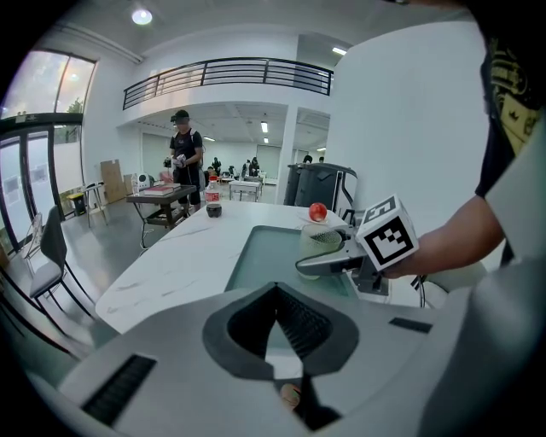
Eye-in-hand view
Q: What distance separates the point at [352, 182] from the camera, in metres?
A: 1.38 m
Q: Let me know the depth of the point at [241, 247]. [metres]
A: 0.33 m
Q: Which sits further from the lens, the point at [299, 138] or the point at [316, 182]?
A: the point at [299, 138]
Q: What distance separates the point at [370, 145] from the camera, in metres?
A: 1.26 m
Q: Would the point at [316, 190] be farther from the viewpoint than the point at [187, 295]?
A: yes
